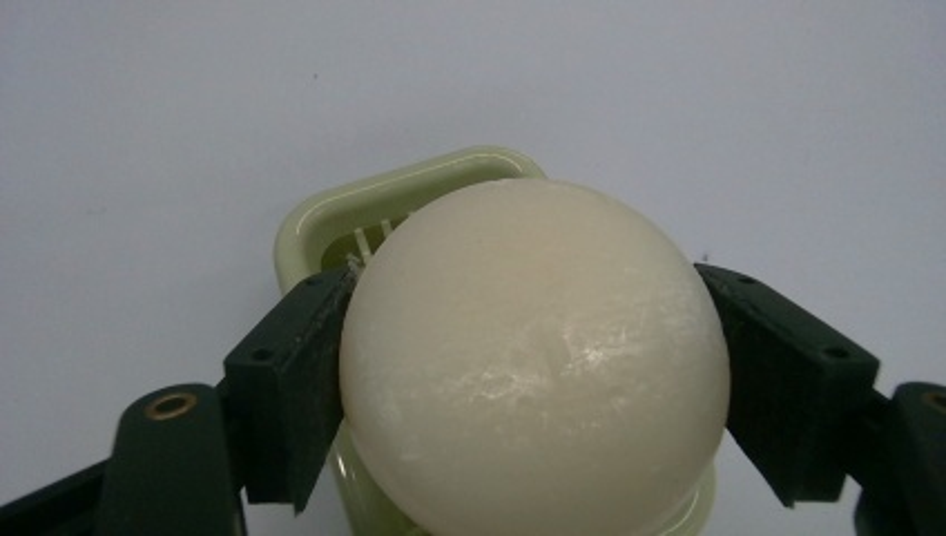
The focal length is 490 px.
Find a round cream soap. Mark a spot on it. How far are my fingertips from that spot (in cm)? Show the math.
Where the fingertips would meet: at (514, 300), depth: about 11.4 cm
Round cream soap: at (536, 362), depth: about 6.9 cm
Ahead = object depth - fingertip depth = 6.9 - 11.4 = -4.5 cm
Right of the fingertips: about -0.1 cm
Down from the fingertips: about 0.6 cm
Distance = sqrt(ahead^2 + right^2 + down^2) = sqrt((-4.5)^2 + (-0.1)^2 + 0.6^2) = 4.5 cm
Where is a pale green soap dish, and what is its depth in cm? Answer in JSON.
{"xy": [340, 224], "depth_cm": 14.6}
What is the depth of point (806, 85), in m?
0.225
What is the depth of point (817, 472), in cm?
6.9
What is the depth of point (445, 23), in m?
0.227
